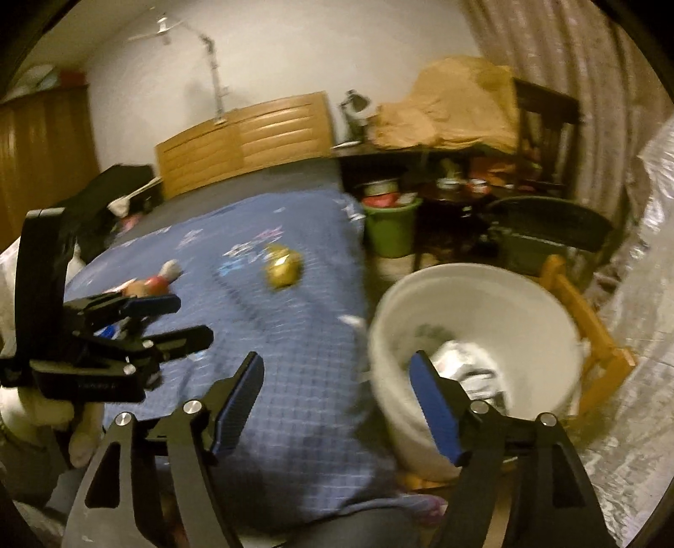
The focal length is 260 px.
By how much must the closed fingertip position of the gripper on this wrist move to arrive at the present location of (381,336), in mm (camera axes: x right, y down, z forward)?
(45, 14, 141)

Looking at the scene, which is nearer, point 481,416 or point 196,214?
point 481,416

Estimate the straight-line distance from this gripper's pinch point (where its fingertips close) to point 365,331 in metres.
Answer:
0.194

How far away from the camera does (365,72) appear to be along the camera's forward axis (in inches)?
55.16

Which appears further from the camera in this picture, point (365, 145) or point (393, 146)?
point (365, 145)

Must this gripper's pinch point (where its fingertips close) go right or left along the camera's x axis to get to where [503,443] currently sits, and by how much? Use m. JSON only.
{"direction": "right", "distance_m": 0.046}

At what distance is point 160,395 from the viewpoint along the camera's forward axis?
248 mm

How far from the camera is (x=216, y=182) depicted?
178.9 centimetres

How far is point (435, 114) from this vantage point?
3.845ft

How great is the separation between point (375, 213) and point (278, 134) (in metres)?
1.037

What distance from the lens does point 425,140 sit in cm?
111.4

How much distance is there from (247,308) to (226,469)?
0.228 metres

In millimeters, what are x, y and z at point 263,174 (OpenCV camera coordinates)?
(-505, -771, 1588)

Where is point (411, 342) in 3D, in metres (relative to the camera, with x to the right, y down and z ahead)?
(0.118, 0.086, 0.395)

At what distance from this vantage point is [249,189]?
4.026 ft

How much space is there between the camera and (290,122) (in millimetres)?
1584

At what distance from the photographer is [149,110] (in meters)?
1.378

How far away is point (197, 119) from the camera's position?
5.007 ft

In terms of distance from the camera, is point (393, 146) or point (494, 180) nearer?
point (494, 180)

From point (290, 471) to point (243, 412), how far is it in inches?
6.09

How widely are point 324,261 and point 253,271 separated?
13.1 cm

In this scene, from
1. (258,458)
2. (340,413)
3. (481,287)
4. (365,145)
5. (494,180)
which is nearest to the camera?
(258,458)

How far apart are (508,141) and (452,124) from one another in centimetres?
37.7

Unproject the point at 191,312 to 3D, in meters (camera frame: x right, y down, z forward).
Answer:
(-0.242, 0.040, 0.381)

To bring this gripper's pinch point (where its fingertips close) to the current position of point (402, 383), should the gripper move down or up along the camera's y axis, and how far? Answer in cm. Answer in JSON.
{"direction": "down", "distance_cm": 4.9}

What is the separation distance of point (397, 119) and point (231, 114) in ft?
3.993

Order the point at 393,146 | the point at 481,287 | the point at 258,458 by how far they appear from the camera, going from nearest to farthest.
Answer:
the point at 258,458 → the point at 481,287 → the point at 393,146
